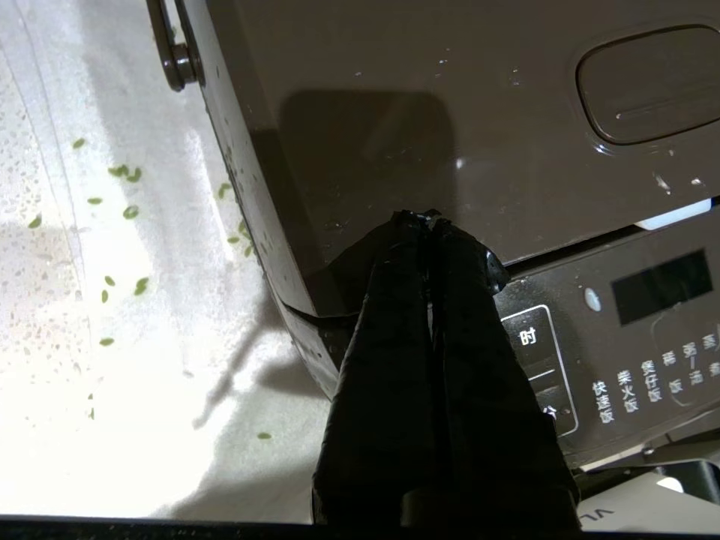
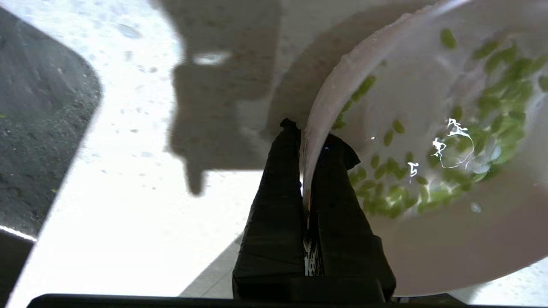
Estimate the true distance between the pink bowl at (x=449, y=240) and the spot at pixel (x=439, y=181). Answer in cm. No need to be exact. around 4 cm
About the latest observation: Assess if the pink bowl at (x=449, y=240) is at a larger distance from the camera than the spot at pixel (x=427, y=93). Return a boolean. true
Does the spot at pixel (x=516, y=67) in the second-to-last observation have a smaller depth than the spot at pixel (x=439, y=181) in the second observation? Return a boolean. true
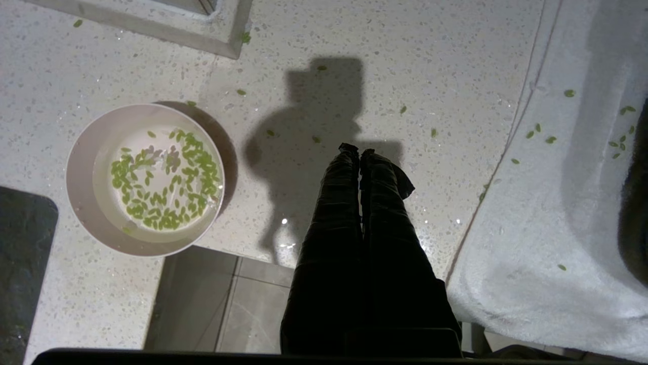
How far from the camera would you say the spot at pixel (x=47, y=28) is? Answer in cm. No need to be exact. around 30 cm
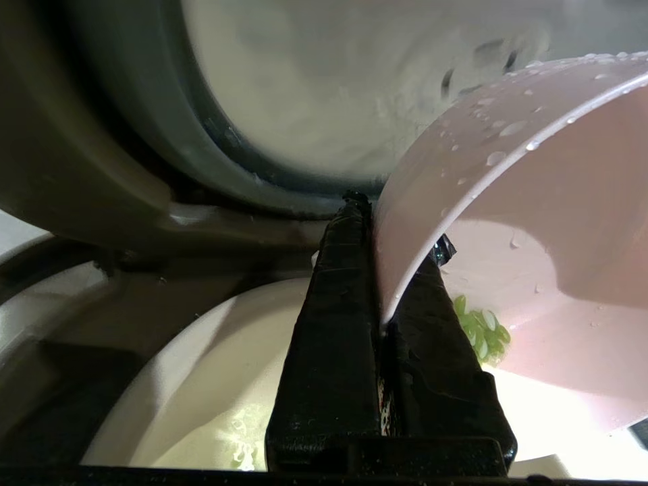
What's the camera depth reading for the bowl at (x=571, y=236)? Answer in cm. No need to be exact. around 16 cm
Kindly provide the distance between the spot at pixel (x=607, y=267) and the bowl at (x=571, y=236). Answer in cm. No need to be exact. around 2 cm
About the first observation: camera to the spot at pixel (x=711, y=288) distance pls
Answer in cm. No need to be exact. around 15 cm
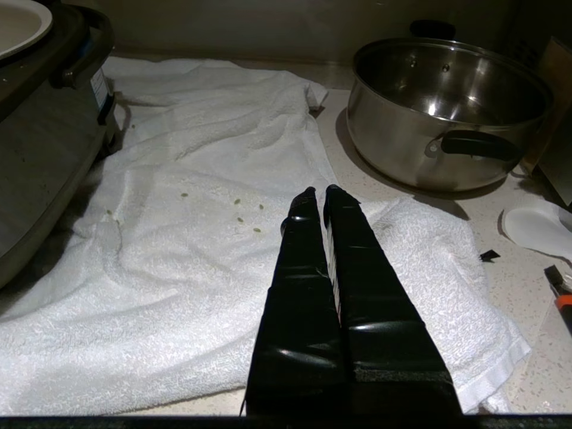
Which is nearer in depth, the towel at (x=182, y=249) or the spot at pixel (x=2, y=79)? the spot at pixel (x=2, y=79)
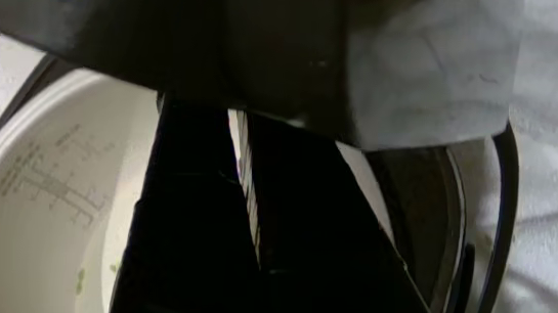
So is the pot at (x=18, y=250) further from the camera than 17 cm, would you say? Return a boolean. true
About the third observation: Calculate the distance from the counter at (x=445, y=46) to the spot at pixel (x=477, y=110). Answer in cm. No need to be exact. around 7 cm
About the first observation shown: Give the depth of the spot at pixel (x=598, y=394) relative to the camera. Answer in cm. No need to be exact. around 15 cm
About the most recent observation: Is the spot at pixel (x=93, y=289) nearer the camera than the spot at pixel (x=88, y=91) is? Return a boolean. false
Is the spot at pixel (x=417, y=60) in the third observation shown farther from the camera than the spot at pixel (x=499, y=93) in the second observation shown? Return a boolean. true
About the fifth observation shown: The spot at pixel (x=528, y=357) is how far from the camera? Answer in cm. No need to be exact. around 33 cm
